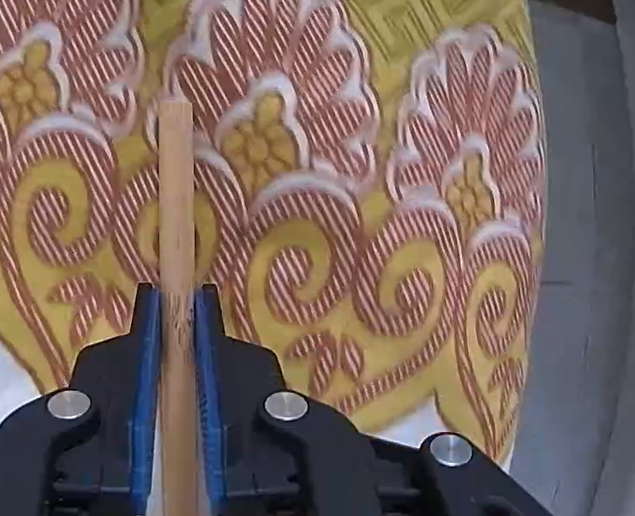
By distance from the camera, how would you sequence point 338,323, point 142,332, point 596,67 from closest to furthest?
1. point 142,332
2. point 338,323
3. point 596,67

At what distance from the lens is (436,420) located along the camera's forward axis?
125mm

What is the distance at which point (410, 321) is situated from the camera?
12.1cm

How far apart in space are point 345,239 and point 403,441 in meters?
0.051

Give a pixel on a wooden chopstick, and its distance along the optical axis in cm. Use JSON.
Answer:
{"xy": [176, 193], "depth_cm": 10.1}

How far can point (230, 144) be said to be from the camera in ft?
0.352

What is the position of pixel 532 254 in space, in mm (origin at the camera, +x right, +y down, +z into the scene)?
(58, 1, 133)

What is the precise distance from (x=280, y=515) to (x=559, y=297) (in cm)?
52.0

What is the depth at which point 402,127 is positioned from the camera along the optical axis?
0.393 ft

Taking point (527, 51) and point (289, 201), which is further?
point (527, 51)

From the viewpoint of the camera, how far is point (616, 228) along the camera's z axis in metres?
0.545

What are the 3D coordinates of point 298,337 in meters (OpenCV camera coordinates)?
(-0.004, 0.017, 0.114)

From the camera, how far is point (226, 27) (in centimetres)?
10.6

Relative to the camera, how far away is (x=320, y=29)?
0.374ft

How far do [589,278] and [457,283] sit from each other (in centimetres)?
48.9

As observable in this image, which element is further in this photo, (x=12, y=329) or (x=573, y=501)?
(x=573, y=501)

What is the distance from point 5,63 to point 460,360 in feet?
0.412

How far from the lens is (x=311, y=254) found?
0.114 meters
